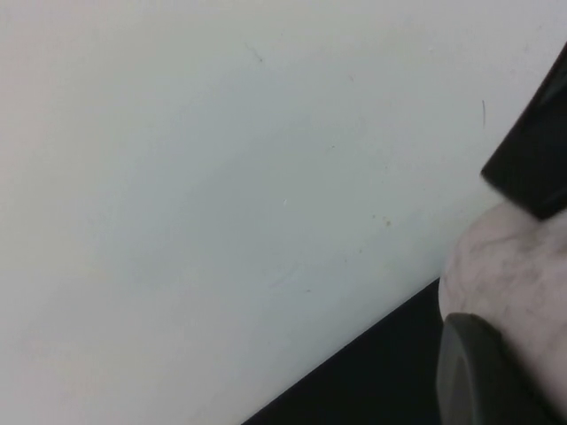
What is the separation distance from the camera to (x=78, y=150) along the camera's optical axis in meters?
0.46

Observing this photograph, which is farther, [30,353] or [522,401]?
[30,353]

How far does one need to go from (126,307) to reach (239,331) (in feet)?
0.41

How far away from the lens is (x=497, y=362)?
0.09m

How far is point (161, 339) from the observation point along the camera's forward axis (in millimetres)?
549

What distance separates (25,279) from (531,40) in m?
0.55

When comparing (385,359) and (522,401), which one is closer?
(522,401)

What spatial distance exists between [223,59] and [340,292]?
0.28 m

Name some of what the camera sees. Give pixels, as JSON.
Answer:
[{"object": "cup", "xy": [518, 274]}]

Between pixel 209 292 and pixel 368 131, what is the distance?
22.8cm

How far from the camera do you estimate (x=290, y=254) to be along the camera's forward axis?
22.17 inches

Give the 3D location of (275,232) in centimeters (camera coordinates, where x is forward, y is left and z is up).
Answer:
(54.7, 1.1, -1.5)

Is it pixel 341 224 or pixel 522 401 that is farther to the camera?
pixel 341 224

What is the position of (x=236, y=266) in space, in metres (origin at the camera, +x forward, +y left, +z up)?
(0.547, 0.049, -0.049)

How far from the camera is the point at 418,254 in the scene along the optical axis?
2.036 ft

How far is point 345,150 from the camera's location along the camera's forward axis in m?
0.54

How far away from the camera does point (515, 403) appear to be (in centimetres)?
8.0

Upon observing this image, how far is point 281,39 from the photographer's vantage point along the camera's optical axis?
0.48 m
